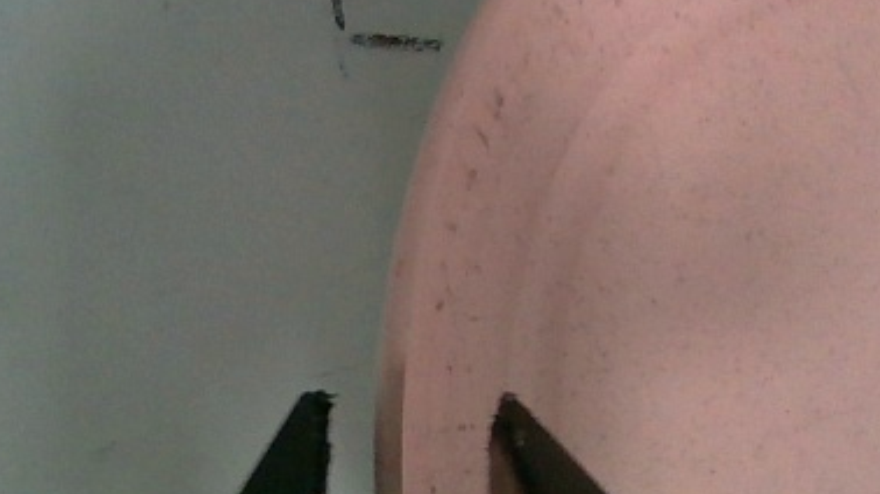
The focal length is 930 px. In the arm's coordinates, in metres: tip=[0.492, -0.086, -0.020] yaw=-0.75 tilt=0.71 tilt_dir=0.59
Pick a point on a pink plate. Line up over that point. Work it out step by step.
Pink plate: pixel (729, 208)
Spot straight below the gripper: (304, 387)
Offset right in the picture ≈ 0.068 m
Offset up in the picture ≈ 0.030 m
Picture right, in the arm's axes = (cos(yaw), sin(yaw)) = (cos(-0.75), sin(-0.75)) = (0.732, -0.682)
Picture up, in the arm's axes = (-sin(yaw), cos(yaw)) = (0.682, 0.732)
Move = offset right × picture right + offset up × picture up = 0.068 × (0.732, -0.682) + 0.030 × (0.682, 0.732) = (0.070, -0.024) m
Target = tip + move = (0.492, -0.086) + (0.070, -0.024) = (0.562, -0.110) m
Distance to move = √(0.070² + (-0.024)²) = 0.074 m
Already lined up (within 0.02 m)? 0.074 ≥ 0.02, so no
